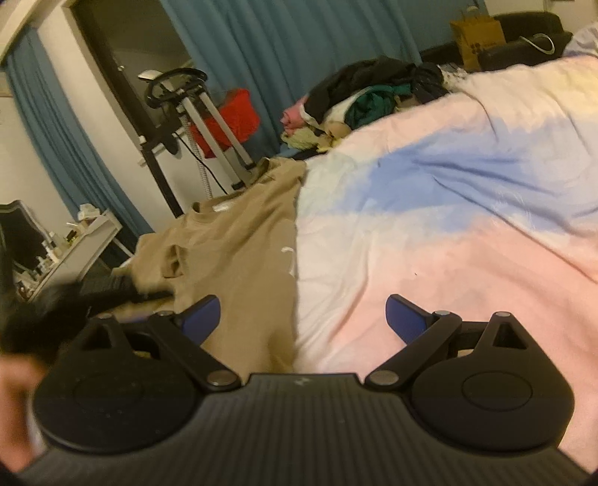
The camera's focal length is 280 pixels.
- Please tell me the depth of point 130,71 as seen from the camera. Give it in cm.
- Approximately 127.8 cm.
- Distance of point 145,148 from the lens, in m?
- 0.947 m or so.
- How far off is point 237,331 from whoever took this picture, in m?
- The depth is 0.238 m.
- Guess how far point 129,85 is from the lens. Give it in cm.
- Estimated at 131.2 cm.
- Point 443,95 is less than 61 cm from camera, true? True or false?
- False.
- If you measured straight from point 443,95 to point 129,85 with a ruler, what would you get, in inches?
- 68.1 in
